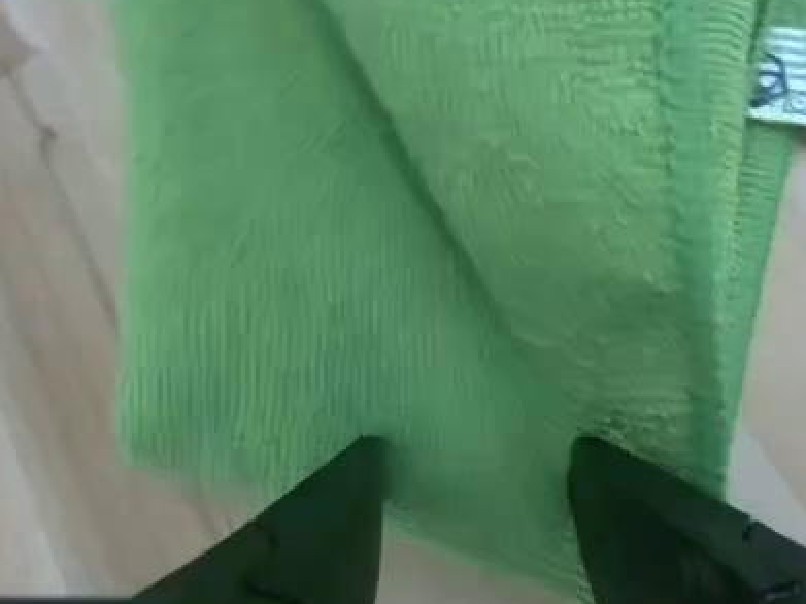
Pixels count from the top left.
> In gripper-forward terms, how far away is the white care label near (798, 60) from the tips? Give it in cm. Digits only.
4.9
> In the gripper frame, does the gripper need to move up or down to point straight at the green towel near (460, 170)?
up
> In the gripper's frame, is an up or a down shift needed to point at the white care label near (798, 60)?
up
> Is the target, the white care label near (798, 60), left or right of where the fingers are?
right
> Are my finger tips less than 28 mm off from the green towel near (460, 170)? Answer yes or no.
no
